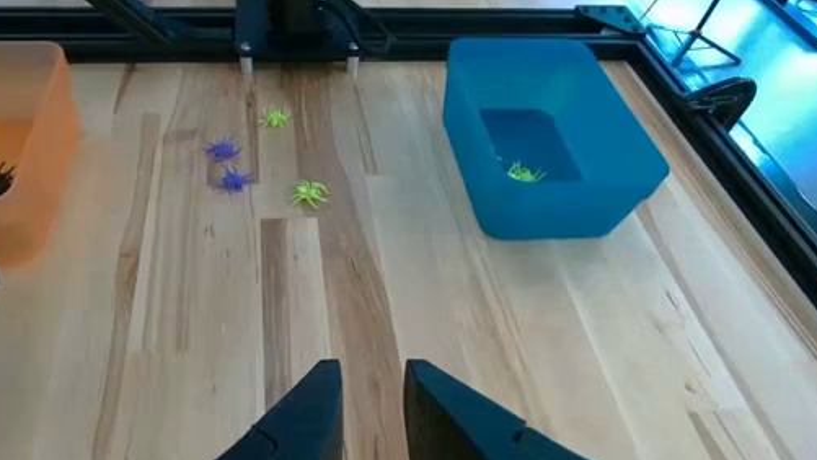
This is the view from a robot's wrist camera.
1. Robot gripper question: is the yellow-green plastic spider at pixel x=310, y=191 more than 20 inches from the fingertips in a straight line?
No
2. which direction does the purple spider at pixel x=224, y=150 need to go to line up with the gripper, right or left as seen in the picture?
right
